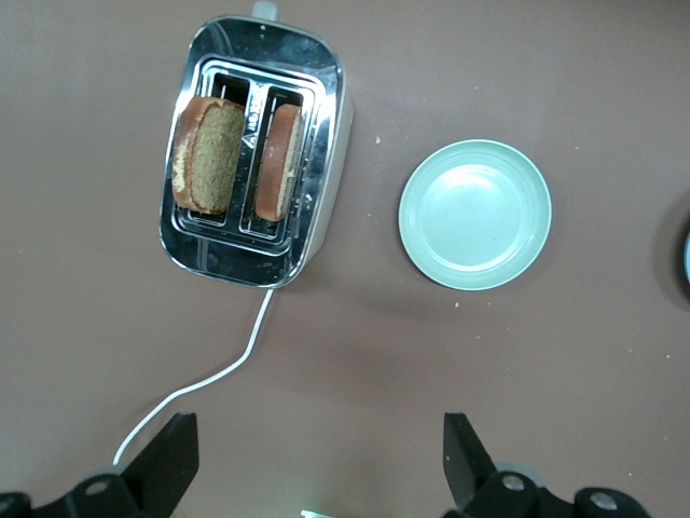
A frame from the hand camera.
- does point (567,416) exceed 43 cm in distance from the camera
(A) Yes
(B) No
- A
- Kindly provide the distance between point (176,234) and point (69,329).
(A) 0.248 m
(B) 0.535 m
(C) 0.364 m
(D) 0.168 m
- C
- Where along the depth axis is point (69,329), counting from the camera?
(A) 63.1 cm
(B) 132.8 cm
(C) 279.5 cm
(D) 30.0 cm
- A
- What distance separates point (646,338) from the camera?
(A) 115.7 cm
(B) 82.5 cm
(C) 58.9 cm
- C
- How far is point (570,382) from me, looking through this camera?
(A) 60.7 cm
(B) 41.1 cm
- A
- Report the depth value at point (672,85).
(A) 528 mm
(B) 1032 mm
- A
